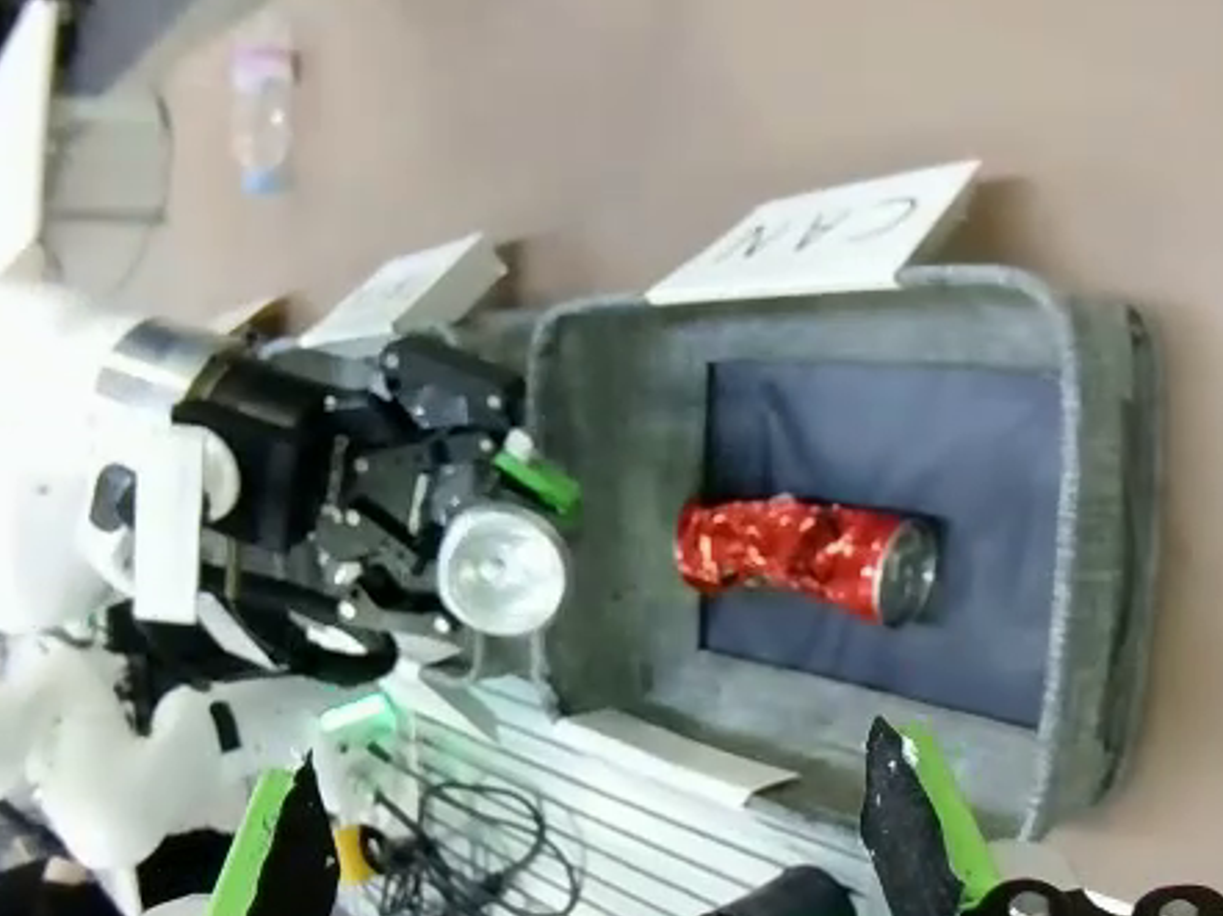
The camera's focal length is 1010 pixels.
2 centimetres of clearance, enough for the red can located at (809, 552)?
no
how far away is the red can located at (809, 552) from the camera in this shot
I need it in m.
0.459 metres
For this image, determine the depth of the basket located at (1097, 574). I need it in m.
0.328 metres
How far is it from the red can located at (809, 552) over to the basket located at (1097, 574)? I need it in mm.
152 millimetres
